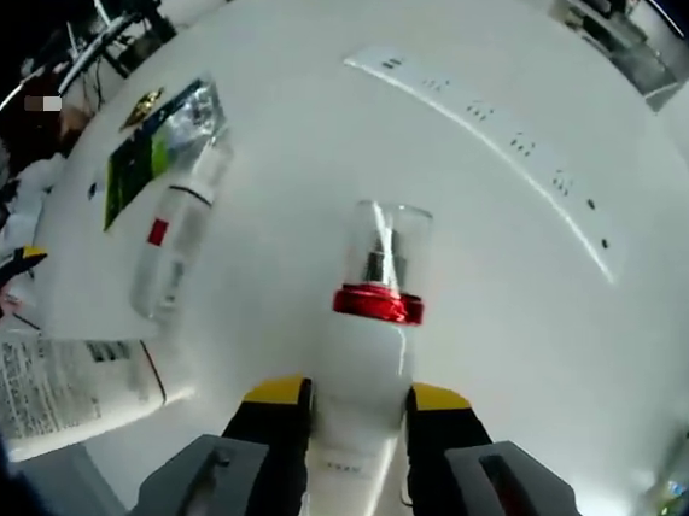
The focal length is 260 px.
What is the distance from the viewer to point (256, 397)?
84 mm

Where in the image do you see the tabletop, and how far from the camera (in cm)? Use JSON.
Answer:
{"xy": [520, 314], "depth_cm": 12.1}

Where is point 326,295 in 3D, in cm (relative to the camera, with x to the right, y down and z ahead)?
(-1.0, 2.0, 13.4)

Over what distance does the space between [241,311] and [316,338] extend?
0.046 meters

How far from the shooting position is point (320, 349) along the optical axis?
128mm

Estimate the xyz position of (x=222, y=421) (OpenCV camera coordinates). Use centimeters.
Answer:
(-7.8, 10.1, 12.3)

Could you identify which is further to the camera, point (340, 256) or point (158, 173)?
point (158, 173)

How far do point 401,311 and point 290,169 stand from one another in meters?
0.112

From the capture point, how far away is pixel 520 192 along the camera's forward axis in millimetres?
136

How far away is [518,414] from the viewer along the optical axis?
0.107m

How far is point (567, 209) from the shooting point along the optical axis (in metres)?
0.130

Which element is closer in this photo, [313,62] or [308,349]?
[308,349]

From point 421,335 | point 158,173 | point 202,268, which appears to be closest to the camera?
point 421,335

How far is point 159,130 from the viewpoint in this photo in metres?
0.181

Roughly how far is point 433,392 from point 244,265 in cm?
12.0

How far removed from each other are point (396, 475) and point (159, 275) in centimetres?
18.0

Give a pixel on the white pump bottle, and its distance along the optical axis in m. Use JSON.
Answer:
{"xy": [357, 416], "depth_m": 0.082}

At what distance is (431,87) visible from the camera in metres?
0.160

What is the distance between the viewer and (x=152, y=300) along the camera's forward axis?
119 millimetres
